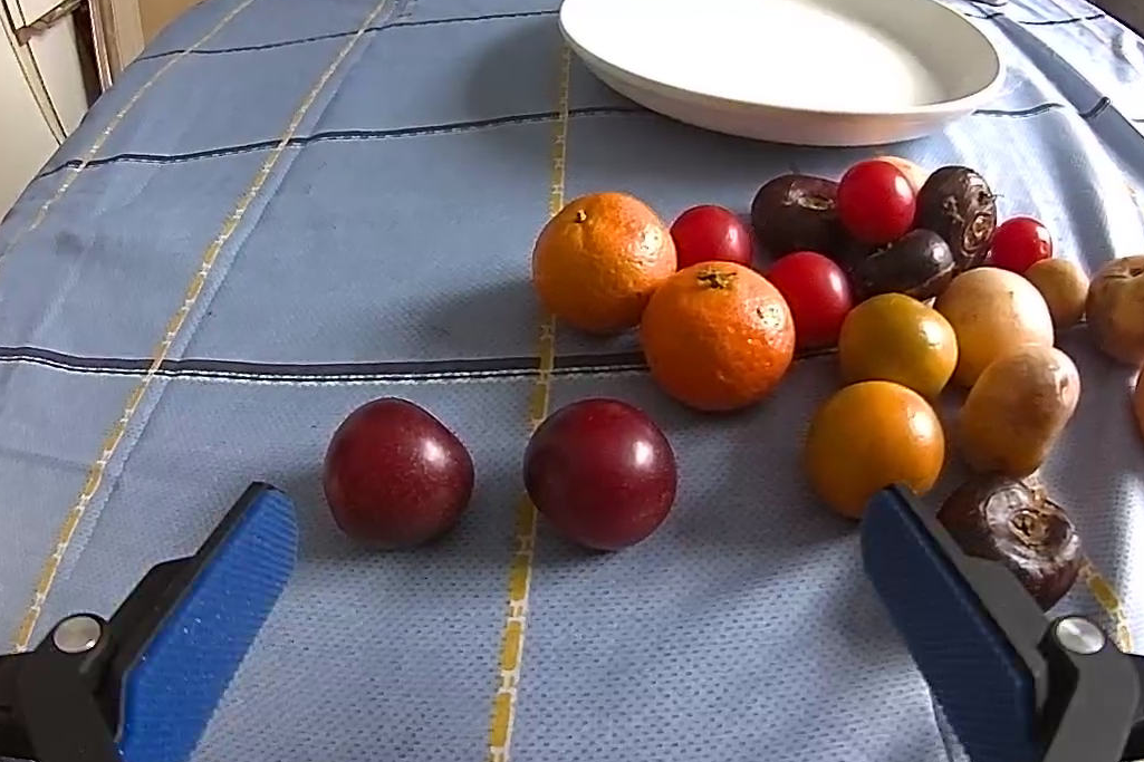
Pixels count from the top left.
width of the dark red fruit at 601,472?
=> Looks like 0.038 metres.
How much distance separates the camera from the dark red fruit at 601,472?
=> It's 0.160 metres away.
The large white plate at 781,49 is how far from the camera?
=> I'd estimate 0.379 metres.
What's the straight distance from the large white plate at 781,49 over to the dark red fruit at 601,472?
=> Estimated: 0.313 metres.
